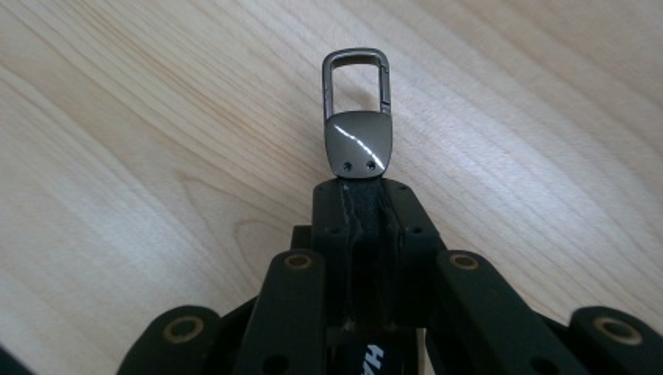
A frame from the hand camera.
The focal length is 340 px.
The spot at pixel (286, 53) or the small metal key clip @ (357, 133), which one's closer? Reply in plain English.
In the depth comparison of the small metal key clip @ (357, 133) and the spot at pixel (286, 53), the closer one is the small metal key clip @ (357, 133).
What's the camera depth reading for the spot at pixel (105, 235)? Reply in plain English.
As far as I can tell, the spot at pixel (105, 235) is 13.5 centimeters from the camera.
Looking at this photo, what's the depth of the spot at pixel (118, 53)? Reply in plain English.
Looking through the camera, the spot at pixel (118, 53) is about 13.6 centimeters away.
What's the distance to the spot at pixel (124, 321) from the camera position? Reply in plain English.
In this image, the depth of the spot at pixel (124, 321) is roughly 13.5 centimeters.
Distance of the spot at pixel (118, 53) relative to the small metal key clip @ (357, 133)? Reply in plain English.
A straight line from the small metal key clip @ (357, 133) to the spot at pixel (118, 53) would be 11.1 centimeters long.
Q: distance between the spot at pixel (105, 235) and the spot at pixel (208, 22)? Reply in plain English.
distance from the spot at pixel (105, 235) to the spot at pixel (208, 22) is roughly 9.4 centimeters
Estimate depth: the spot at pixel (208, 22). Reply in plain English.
The range from the camera to the spot at pixel (208, 22) is 13.5 centimeters.
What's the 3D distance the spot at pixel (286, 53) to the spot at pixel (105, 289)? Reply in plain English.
The direct distance between the spot at pixel (286, 53) and the spot at pixel (105, 289) works out to 11.9 centimeters.
